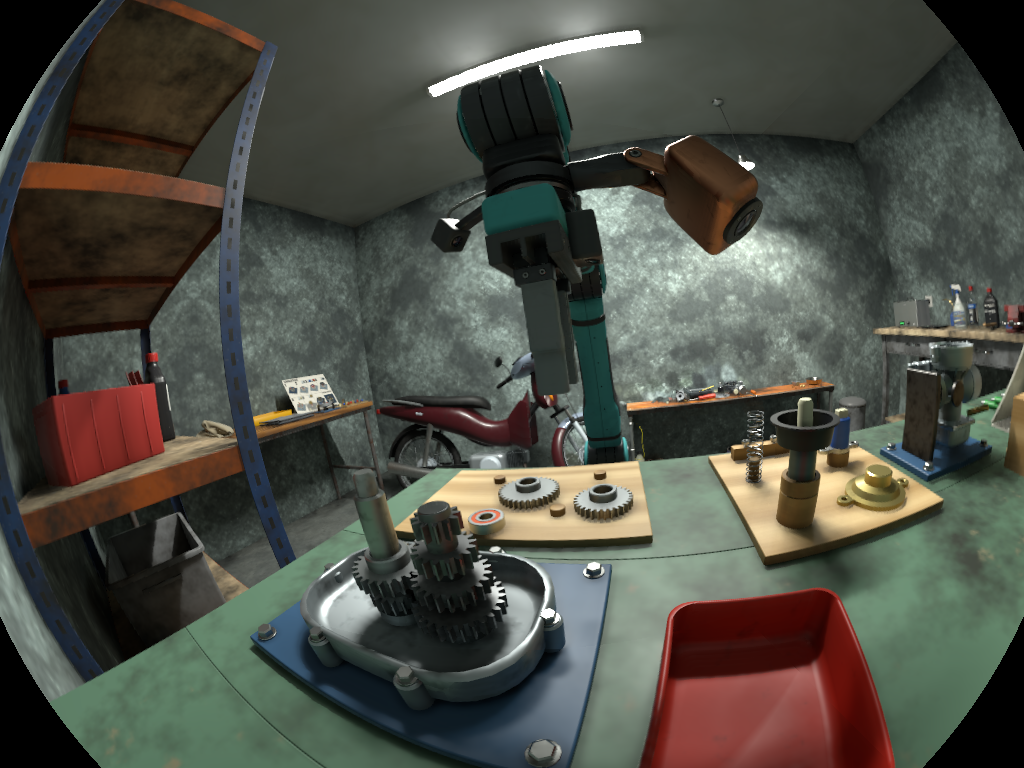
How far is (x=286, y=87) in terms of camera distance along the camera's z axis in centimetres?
98.2

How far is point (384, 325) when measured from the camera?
306.7cm

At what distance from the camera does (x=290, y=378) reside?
2305 millimetres

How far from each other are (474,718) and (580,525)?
0.182 m

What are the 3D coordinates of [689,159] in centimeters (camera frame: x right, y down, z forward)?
(11.1, -14.0, 15.9)

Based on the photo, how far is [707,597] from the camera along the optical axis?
0.488ft

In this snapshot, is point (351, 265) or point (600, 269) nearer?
point (600, 269)

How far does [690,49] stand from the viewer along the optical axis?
101.8cm

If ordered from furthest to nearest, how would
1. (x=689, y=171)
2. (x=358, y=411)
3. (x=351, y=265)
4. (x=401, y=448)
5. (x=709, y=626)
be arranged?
(x=351, y=265) > (x=401, y=448) > (x=358, y=411) > (x=689, y=171) > (x=709, y=626)

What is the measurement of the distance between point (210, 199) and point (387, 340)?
2.842 meters

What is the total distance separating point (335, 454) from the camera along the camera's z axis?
267.3 cm

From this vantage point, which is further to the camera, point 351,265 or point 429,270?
point 351,265

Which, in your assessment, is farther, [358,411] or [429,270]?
[429,270]

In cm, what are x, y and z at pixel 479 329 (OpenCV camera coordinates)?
(-26.7, -44.8, 275.3)

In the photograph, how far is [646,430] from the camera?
95.42 inches

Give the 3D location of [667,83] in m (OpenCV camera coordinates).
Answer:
(0.973, -1.880, 1.364)

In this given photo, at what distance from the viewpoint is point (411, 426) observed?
7.910 ft

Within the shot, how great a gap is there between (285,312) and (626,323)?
2681 millimetres

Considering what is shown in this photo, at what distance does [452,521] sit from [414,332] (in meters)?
2.996

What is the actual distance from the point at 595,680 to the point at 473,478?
1.008ft

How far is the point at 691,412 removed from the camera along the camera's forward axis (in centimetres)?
229.2

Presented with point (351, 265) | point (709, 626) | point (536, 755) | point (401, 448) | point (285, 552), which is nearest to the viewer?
point (536, 755)

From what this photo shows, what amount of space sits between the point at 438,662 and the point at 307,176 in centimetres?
287.9
